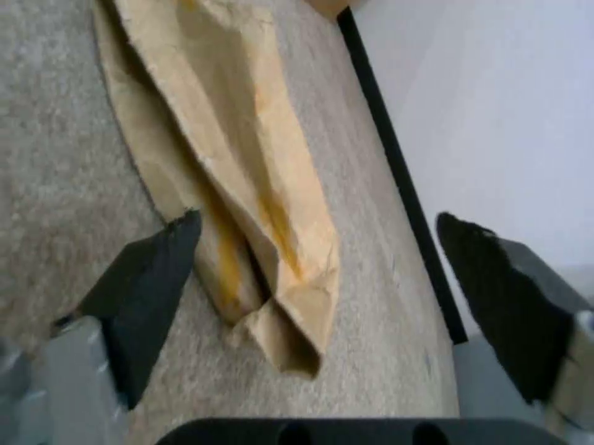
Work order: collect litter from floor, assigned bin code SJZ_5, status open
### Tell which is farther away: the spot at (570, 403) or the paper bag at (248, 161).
paper bag at (248, 161)

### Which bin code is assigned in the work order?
The assigned bin code is SJZ_5.

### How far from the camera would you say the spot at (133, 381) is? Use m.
0.075

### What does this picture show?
A crumpled tan paper item with yellow-orange stains lies on a speckled grey-brown surface between two dark gripper fingers, with a white area edged by a black strip to the right.

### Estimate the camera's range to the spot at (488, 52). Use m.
0.779

